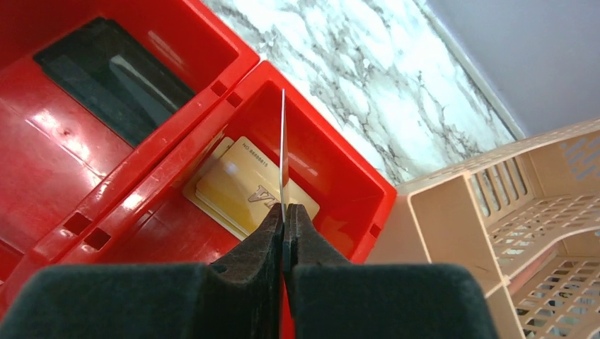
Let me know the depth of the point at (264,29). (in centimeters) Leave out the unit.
27.8
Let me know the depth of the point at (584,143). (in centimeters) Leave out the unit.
35.9
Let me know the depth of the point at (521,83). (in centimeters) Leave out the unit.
41.9
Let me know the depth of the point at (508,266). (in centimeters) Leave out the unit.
23.5
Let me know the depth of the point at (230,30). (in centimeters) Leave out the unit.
17.2
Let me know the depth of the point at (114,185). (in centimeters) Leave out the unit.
12.7
